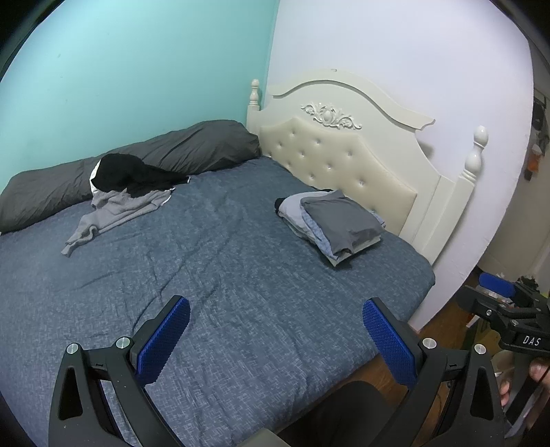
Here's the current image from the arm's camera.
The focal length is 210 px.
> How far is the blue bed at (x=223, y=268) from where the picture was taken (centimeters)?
About 62.7 centimeters.
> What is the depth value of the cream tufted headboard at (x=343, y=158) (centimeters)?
About 91.0 centimeters.
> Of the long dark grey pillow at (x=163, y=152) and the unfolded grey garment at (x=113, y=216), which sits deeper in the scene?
The long dark grey pillow.
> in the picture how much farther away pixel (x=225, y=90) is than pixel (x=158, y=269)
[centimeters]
About 61.9 centimeters.
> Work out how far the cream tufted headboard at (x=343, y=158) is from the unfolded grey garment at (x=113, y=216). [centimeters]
About 107.2 centimeters.
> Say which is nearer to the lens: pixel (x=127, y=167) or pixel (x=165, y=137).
Pixel (x=127, y=167).
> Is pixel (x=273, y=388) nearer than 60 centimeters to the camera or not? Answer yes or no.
Yes.
